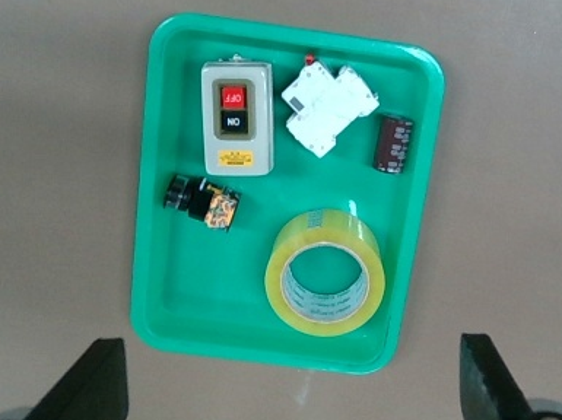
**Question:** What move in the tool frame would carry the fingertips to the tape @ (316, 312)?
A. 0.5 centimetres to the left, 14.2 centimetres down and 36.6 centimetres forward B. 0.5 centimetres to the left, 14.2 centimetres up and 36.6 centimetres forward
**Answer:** A

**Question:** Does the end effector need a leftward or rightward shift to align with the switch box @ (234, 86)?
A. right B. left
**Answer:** B

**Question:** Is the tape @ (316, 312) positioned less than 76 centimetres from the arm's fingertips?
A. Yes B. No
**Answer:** A

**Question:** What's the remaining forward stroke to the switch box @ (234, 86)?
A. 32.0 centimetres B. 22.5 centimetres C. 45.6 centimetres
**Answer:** A

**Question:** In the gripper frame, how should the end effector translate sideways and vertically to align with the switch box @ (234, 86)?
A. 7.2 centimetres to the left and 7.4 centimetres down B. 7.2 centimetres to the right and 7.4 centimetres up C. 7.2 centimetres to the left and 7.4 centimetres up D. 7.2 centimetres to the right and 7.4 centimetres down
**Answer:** C

